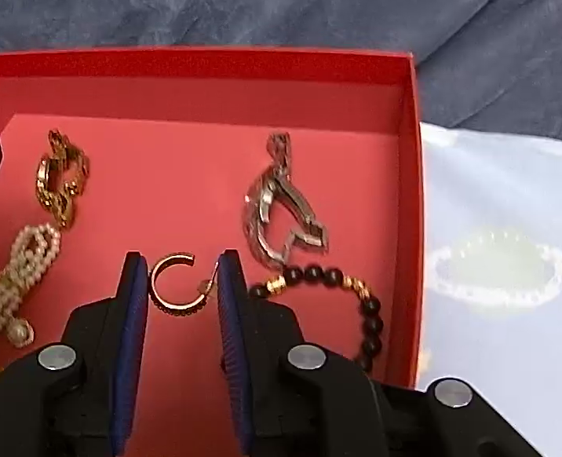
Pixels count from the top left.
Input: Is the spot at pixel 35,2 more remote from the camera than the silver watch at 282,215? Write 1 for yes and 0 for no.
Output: 1
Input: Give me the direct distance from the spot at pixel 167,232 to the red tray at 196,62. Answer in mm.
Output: I get 81 mm.
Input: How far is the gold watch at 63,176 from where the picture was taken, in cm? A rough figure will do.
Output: Approximately 23 cm.
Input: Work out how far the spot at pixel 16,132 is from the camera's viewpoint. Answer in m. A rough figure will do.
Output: It's about 0.26 m away.
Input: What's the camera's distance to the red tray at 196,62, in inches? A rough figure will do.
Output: Its depth is about 8 in.
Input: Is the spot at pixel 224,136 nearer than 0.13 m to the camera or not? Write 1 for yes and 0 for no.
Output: 0
